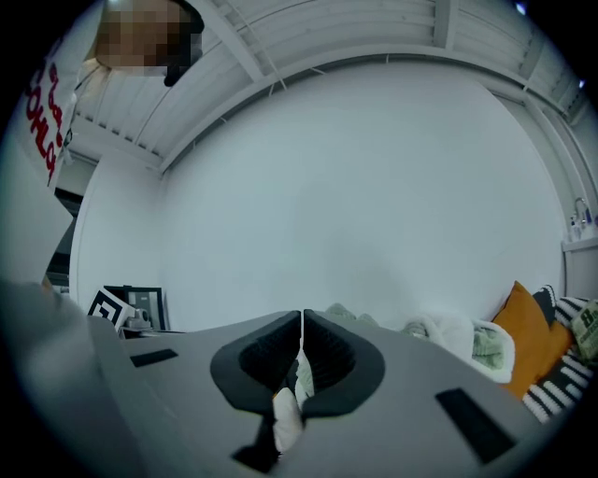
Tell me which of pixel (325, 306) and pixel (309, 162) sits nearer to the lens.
Pretty sure it's pixel (325, 306).
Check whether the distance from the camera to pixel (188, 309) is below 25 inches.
nope
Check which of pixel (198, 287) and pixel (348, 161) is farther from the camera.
Pixel (198, 287) is more distant.
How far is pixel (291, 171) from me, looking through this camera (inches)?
About 27.0 inches from the camera.
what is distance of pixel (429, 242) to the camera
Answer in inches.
That's 16.9 inches.
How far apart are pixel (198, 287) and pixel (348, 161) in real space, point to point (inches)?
Around 47.8 inches, point to point.
